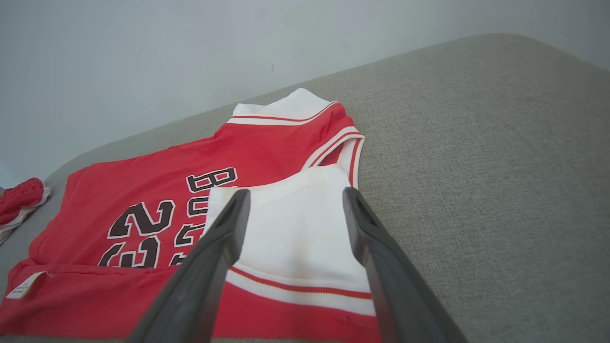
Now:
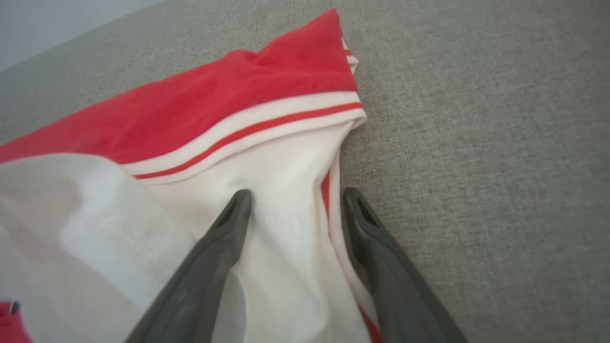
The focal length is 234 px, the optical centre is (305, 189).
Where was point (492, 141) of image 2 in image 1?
[433, 171]
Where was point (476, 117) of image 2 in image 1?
[426, 161]
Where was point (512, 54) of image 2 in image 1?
[447, 130]
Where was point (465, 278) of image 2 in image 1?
[420, 230]
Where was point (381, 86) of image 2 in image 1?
[379, 149]
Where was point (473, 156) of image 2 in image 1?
[424, 179]
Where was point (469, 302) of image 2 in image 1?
[422, 240]
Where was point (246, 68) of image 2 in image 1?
[310, 143]
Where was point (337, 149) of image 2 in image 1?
[356, 178]
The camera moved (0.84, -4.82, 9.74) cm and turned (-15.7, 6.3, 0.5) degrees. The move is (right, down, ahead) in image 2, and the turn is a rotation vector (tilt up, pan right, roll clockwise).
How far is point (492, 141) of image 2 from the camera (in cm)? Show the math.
In image 1: (433, 171)
Lens distortion: small
With the camera's turn undone = (433, 171) rotated by (15.7, -6.3, -0.5) degrees = (407, 105)
Parallax in x = 407 - 492 = -85 px
Pixels from centre = 407 - 305 = 102 px
Depth = (focal length × move right - pixels from centre × move ahead) / parallax = (234 × 0.84 - 102 × 9.74) / (-85) = (196.56 - 993.48) / (-85) = -796.92 / (-85) = 9.4 cm
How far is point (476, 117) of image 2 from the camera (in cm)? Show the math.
In image 1: (426, 161)
Lens distortion: small
With the camera's turn undone = (426, 161) rotated by (15.7, -6.3, -0.5) degrees = (402, 94)
Parallax in x = 402 - 476 = -74 px
Pixels from centre = 402 - 305 = 97 px
Depth = (focal length × move right - pixels from centre × move ahead) / parallax = (234 × 0.84 - 97 × 9.74) / (-74) = (196.56 - 944.78) / (-74) = -748.22 / (-74) = 10.1 cm
